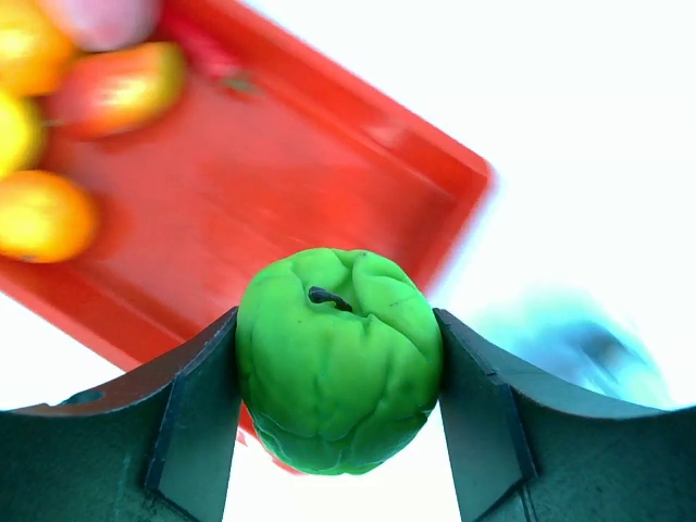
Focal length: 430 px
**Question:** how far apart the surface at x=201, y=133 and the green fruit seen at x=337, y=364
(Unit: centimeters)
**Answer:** Just about 35.7 cm.

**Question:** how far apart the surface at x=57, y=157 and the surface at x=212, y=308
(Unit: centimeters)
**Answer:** Just about 20.3 cm.

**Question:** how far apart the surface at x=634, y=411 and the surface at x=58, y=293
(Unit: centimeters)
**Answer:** Just about 40.9 cm.

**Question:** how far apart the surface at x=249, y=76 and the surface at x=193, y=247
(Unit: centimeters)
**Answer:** Just about 17.0 cm.

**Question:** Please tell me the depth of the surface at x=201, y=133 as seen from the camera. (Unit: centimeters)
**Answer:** Close to 40.1 cm.

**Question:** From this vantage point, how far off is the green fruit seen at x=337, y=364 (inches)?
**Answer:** It's about 4.2 in away.

